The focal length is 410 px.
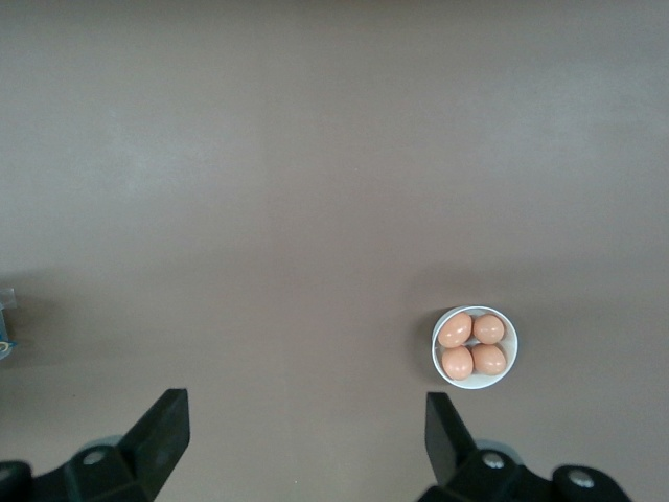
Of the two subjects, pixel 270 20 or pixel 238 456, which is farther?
pixel 238 456

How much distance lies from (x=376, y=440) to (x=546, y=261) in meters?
0.37

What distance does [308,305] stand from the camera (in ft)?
1.92

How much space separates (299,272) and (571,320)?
1.338ft

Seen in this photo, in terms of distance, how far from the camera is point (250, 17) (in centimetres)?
52.9

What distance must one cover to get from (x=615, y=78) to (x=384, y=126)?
323 millimetres

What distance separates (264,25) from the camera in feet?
1.74

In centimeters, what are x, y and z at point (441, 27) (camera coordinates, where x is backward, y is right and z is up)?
(-53.5, 13.9, 30.0)

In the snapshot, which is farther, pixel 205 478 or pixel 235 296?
pixel 205 478

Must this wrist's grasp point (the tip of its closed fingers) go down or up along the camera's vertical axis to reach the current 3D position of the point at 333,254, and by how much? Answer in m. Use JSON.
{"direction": "up", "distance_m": 0.057}

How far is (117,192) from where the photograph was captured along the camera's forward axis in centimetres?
55.7

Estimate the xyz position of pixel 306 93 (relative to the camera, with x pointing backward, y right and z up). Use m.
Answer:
(-0.543, -0.041, 0.214)

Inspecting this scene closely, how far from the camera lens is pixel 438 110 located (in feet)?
1.80

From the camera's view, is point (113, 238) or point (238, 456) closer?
point (113, 238)

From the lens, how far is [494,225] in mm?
574

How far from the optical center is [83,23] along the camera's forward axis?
52.6 cm

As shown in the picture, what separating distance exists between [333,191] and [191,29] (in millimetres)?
283

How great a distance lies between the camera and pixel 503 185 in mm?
566

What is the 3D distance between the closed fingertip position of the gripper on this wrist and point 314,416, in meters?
0.48

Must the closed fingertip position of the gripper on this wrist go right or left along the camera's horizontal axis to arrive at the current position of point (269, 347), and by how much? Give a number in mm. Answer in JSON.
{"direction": "left", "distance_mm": 89}

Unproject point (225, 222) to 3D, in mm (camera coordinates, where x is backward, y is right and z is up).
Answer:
(-565, -156, 43)

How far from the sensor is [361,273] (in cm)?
58.0

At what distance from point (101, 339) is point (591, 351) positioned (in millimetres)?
726

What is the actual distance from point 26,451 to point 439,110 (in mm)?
786

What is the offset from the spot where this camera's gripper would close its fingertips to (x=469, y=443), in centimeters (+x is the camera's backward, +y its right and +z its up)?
(4.8, 4.9, 0.5)
